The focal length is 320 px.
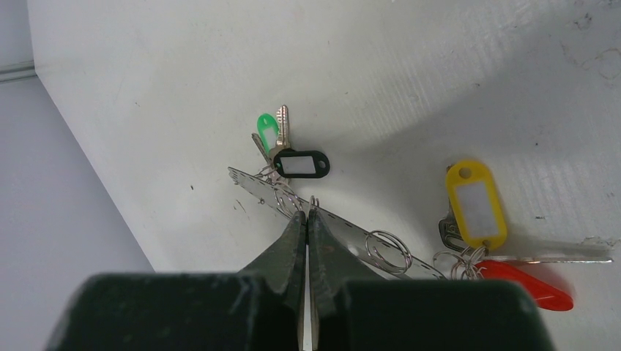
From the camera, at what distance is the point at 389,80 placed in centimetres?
17.1

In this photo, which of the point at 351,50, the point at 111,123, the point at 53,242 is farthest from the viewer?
the point at 53,242

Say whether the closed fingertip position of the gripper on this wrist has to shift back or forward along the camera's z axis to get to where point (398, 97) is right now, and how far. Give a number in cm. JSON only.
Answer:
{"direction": "forward", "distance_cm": 2.2}

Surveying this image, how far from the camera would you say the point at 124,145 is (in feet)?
1.750

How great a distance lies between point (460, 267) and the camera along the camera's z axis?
187 millimetres

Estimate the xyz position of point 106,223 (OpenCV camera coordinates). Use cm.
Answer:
(-54.4, 12.0, 83.3)

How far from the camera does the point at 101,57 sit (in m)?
0.432

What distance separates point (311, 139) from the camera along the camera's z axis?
230mm

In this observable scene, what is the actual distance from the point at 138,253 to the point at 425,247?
2.874 ft

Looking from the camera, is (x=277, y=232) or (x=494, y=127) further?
(x=277, y=232)

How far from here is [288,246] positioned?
0.314 ft

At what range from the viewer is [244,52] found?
0.775 feet

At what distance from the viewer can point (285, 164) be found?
0.248 meters

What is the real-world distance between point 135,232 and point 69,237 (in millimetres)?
169

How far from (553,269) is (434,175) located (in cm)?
7.4

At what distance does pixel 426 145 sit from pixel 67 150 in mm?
947

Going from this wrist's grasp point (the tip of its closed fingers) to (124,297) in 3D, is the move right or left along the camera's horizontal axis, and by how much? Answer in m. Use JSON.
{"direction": "left", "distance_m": 0.017}

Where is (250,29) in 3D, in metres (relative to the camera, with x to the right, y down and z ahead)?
(-0.043, -0.105, 0.222)

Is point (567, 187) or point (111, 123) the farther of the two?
point (111, 123)

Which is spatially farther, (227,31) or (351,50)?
(227,31)

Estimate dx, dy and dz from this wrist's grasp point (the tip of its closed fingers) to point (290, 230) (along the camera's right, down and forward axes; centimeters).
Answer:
(-0.6, 0.1, -3.6)

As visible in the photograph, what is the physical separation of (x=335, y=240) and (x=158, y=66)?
1.053ft

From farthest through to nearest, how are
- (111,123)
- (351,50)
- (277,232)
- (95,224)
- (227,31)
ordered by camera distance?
(95,224) > (111,123) > (277,232) > (227,31) > (351,50)

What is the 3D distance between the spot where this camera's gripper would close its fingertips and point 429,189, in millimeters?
79

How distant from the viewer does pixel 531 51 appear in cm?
12.6

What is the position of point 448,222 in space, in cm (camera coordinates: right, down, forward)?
(7.9, 2.6, 18.2)

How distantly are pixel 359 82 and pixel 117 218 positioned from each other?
883mm
